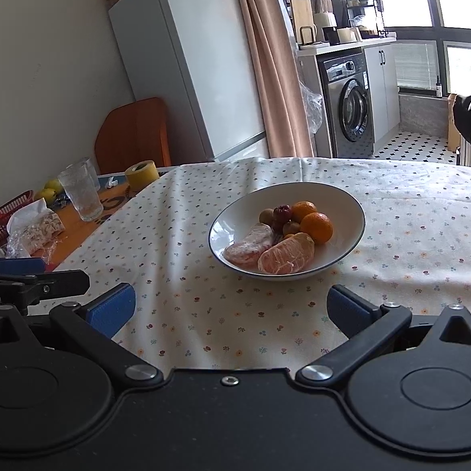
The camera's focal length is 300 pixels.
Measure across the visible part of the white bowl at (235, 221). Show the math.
Physical size ≈ 20.1 cm
Edges: (209, 244), (364, 219)
Size in the image = √((364 - 209)² + (244 - 219)²) = 157 px
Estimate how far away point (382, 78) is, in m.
2.010
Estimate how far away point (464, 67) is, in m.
1.730
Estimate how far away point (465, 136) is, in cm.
87.9
